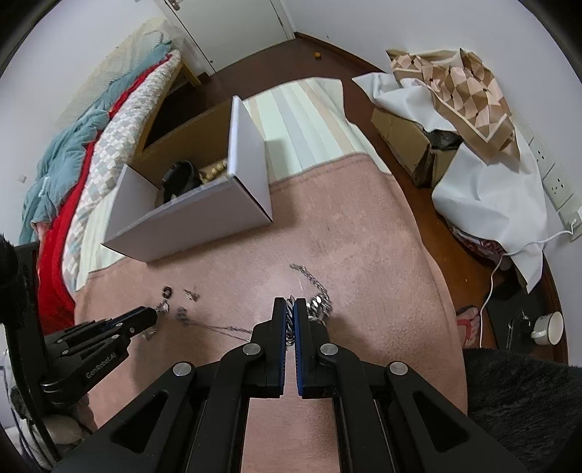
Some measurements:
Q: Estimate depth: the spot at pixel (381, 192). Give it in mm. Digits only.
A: 178
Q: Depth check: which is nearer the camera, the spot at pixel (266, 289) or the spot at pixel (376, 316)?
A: spot at pixel (376, 316)
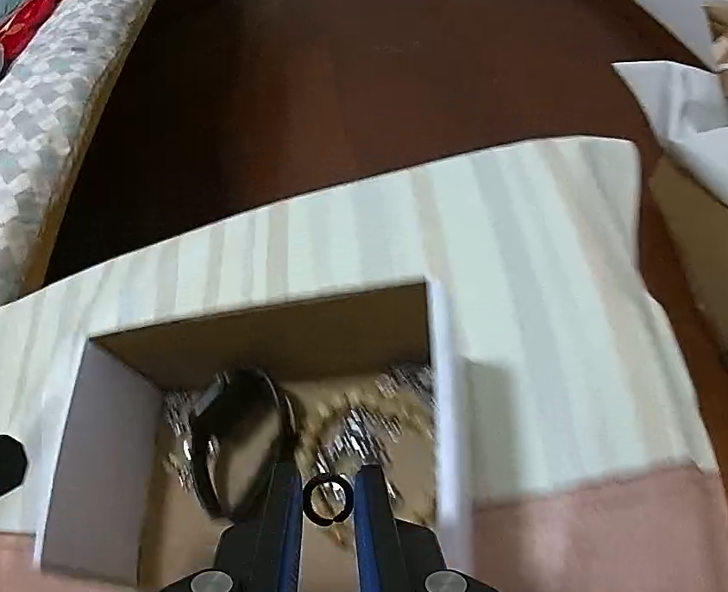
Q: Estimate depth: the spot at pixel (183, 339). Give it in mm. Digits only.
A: 241
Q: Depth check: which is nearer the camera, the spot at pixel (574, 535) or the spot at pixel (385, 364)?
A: spot at pixel (574, 535)
